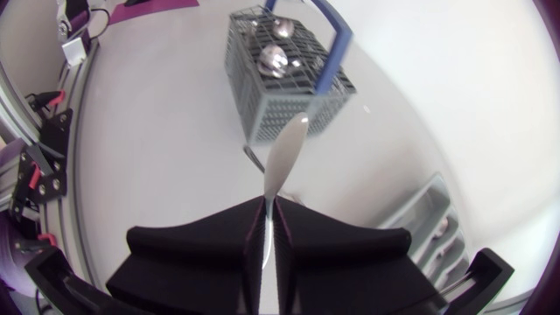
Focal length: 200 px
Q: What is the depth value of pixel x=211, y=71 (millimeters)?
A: Maybe 378 millimeters.
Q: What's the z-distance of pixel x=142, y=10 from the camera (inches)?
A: About 18.4 inches.
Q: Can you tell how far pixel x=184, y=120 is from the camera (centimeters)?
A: Its depth is about 30.4 centimeters.
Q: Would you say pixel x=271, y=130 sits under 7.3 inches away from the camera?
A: no
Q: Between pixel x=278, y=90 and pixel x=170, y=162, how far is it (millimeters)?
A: The distance is about 184 millimeters.
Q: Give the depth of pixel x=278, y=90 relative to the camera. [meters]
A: Estimated at 0.218 meters.
